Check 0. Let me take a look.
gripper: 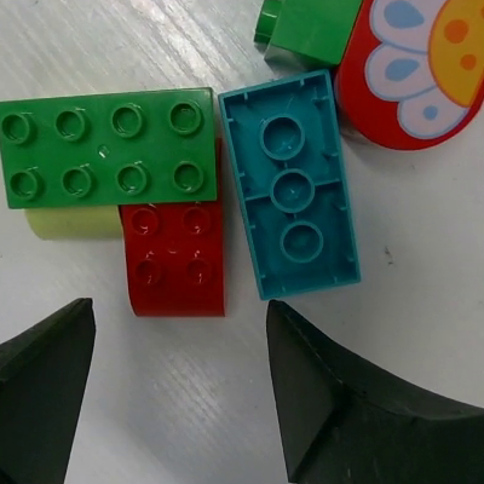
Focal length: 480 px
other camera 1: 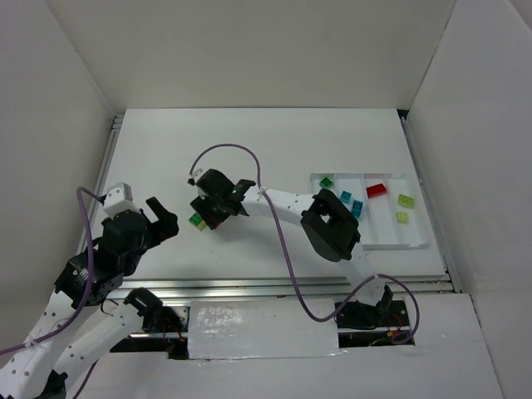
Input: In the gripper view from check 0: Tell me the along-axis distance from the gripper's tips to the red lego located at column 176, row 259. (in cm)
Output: 1.2 centimeters forward.
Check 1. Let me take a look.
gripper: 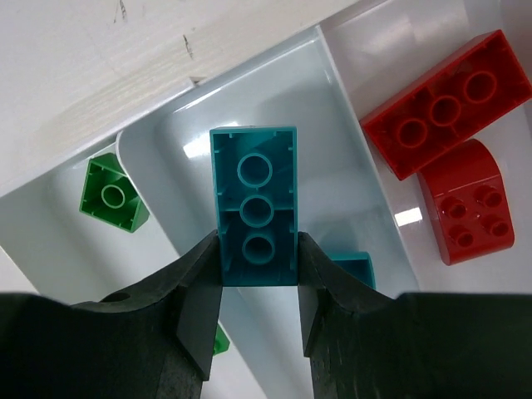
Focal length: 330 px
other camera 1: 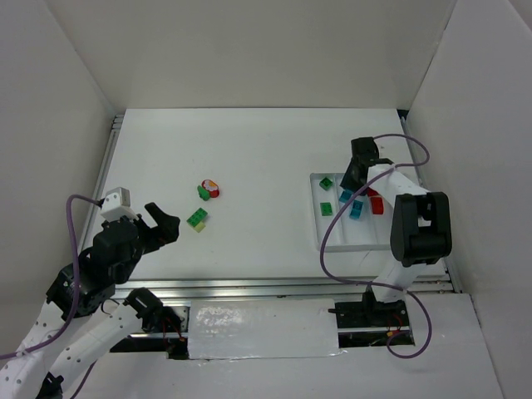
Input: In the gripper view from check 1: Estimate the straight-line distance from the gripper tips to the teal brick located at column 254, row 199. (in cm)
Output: About 2.4 centimeters.
